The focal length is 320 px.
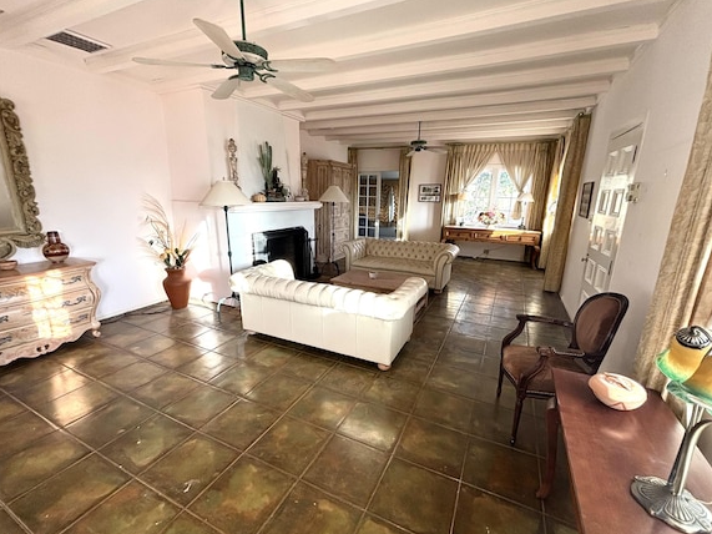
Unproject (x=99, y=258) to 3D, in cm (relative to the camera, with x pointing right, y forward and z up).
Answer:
(-303, 373, 9)

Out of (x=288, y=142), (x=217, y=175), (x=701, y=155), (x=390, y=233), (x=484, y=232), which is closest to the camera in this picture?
(x=701, y=155)

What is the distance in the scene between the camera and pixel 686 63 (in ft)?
6.56

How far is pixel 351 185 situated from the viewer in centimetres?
798

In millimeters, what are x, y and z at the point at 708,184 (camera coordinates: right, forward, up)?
(1500, 1355, 351)

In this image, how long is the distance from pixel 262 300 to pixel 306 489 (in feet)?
6.02

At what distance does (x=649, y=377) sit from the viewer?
156 centimetres

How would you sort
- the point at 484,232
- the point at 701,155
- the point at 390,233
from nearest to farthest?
the point at 701,155 < the point at 484,232 < the point at 390,233

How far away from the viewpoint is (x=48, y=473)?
1759mm

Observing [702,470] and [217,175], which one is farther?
[217,175]

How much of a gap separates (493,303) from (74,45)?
5529mm

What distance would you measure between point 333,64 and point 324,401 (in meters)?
2.39

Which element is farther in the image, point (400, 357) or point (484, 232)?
point (484, 232)

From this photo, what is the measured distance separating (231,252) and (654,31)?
454cm

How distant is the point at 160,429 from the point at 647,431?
2.63 m

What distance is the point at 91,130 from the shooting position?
3.53 metres

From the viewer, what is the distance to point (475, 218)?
7.67m

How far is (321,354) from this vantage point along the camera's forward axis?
309 cm

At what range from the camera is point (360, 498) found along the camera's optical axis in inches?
64.7

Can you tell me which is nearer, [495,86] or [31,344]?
[31,344]

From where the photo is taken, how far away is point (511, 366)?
213 centimetres

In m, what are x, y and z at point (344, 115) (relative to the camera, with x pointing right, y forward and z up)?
(-0.17, 4.93, 2.33)

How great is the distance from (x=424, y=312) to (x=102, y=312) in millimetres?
3993
